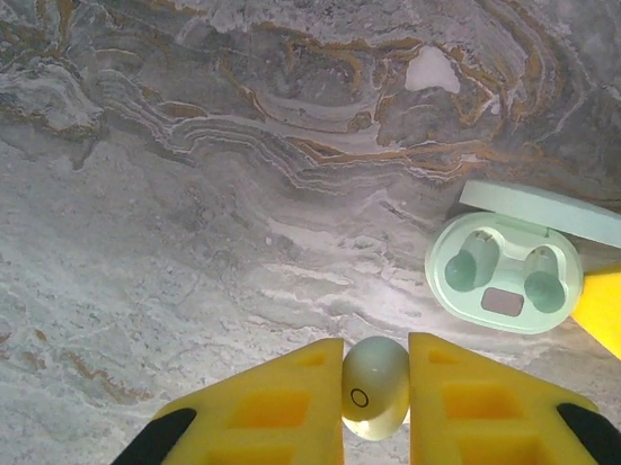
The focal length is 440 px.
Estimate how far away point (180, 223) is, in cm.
16.3
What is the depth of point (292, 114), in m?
0.165
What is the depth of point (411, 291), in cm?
17.4
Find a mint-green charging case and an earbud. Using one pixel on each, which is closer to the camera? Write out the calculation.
Mint-green charging case: pixel (504, 270), depth ≈ 16.0 cm
Earbud: pixel (374, 385), depth ≈ 8.4 cm
Depths: 8.4 < 16.0
Closer to the camera: earbud
